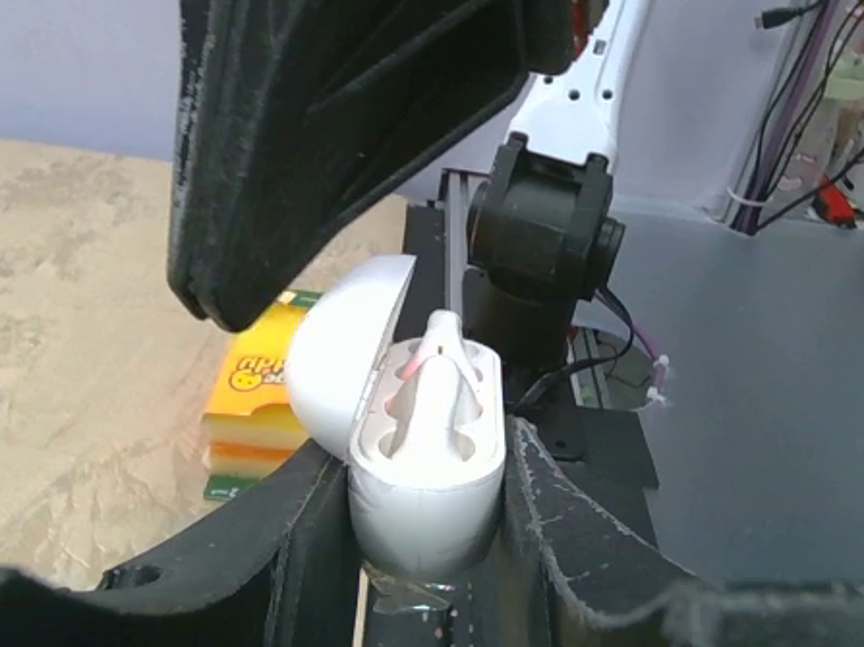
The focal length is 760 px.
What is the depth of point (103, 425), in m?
0.415
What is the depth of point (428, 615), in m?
0.357
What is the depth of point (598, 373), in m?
0.519
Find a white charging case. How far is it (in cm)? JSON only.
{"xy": [410, 412], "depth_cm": 12.0}
